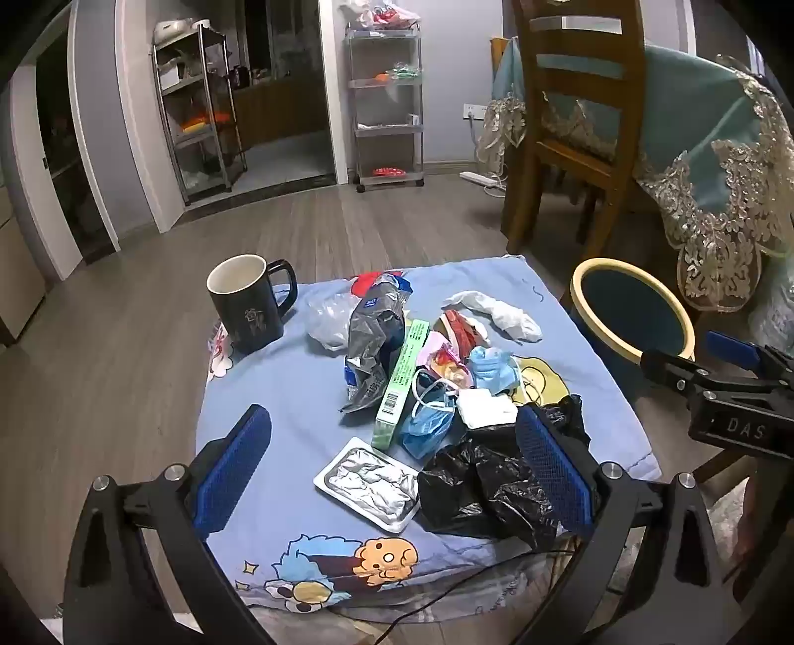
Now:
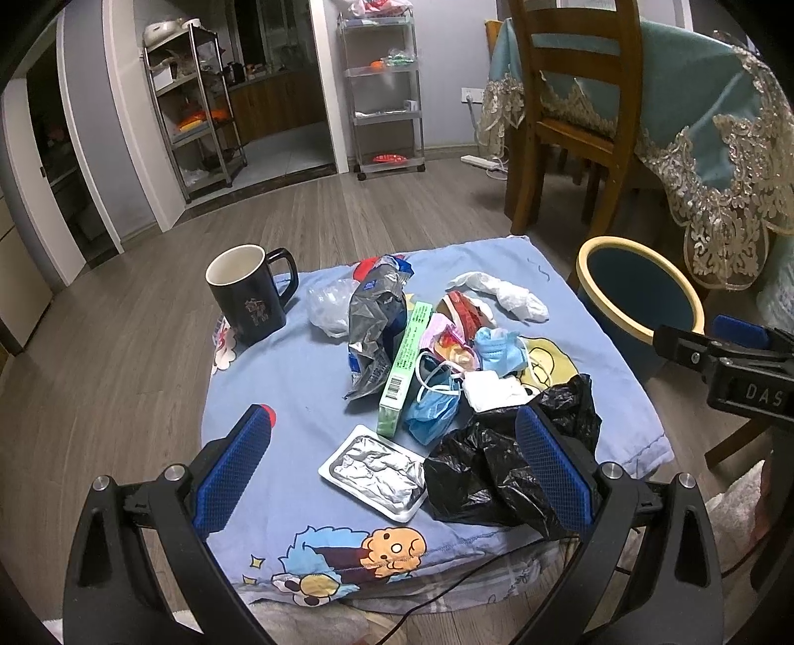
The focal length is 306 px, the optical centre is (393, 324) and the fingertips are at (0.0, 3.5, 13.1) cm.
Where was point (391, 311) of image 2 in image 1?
[390, 328]
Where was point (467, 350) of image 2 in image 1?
[462, 367]
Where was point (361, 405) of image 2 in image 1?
[357, 418]
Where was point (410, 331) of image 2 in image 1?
[407, 348]
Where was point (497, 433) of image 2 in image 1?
[489, 449]
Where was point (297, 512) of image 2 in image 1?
[291, 520]
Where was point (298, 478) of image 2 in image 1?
[293, 487]
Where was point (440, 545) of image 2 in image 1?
[431, 555]
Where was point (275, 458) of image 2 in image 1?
[270, 465]
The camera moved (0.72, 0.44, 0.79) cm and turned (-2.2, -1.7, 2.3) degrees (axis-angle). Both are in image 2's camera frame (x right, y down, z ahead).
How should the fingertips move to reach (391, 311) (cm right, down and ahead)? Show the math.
Same point in image 1: (390, 328)
Lens distortion: small
With the camera's turn undone = (390, 328) rotated by (2.2, 1.7, -2.3) degrees = (399, 316)
Disparity in x = 399 - 391 = 8 px, too small to triangulate
Estimated depth ~ 26.2 cm
Right of the camera = (x - centre x) * depth / focal length = (391 - 393) * 26.2 / 306 = -0.2 cm
Down from the camera = (y - centre y) * depth / focal length = (311 - 324) * 26.2 / 306 = -1.1 cm
From the fingertips = (right, down, depth) - fingertips = (-0.2, -1.1, 26.2) - (0.0, 3.5, 13.1) = (-0.2, -4.6, 13.1) cm
Between the fingers? no
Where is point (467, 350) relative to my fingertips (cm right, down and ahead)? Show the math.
Same point in image 1: (462, 367)
Lens distortion: small
With the camera's turn undone = (462, 367) rotated by (2.2, 1.7, -2.3) degrees = (473, 352)
Disparity in x = 473 - 467 = 6 px, too small to triangulate
Estimated depth ~ 28.8 cm
Right of the camera = (x - centre x) * depth / focal length = (467 - 393) * 28.8 / 306 = 7.0 cm
Down from the camera = (y - centre y) * depth / focal length = (350 - 324) * 28.8 / 306 = 2.4 cm
From the fingertips = (right, down, depth) - fingertips = (7.0, 2.4, 28.8) - (0.0, 3.5, 13.1) = (7.0, -1.1, 15.7) cm
Between the fingers? no
